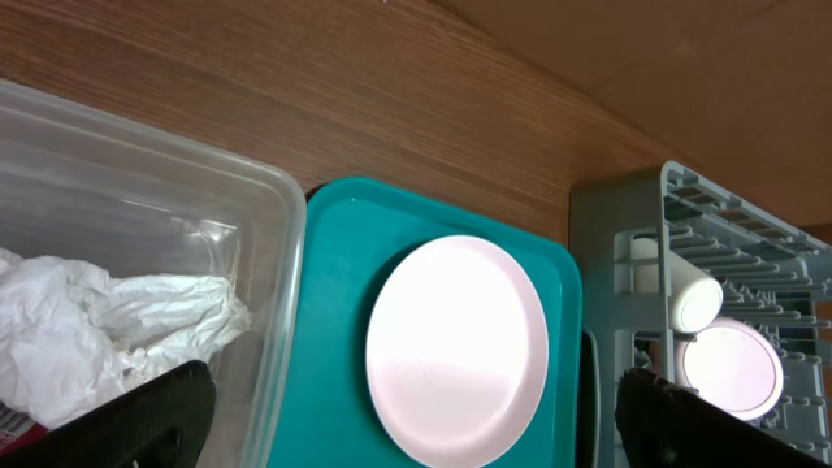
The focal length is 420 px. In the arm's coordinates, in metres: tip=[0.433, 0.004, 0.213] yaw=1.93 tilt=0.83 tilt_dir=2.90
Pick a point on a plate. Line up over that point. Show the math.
Plate: pixel (458, 338)
Spot straight below the gripper: (278, 350)
Gap right in the image ≈ 0.177 m
Gap up in the image ≈ 0.000 m
Image right, in the arm's axes = (cos(yaw), sin(yaw)) = (cos(1.93), sin(1.93)) = (-0.352, 0.936)
Image up, in the arm's axes = (-sin(yaw), cos(yaw)) = (-0.936, -0.352)
Move = gap right * image right + gap up * image up = 0.177 * (-0.352, 0.936) + 0.000 * (-0.936, -0.352) = (-0.062, 0.166) m
New position = tip + move = (0.433, 0.004) + (-0.062, 0.166) = (0.371, 0.170) m
Distance to move = sqrt((-0.062)^2 + 0.166^2) = 0.177 m
Lined up already (within 0.02 m)? 0.177 >= 0.02, so no
